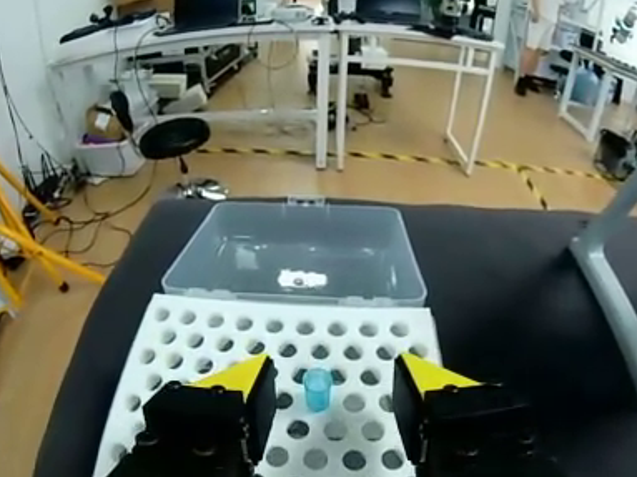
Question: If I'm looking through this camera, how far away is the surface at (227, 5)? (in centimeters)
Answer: 142.6

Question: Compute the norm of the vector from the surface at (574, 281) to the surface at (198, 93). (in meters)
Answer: 2.679

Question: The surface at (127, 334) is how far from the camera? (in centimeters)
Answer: 21.0

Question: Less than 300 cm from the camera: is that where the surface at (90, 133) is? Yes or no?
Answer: Yes

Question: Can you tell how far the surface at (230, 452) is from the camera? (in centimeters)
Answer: 6.9

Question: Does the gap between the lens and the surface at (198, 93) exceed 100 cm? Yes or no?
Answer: Yes

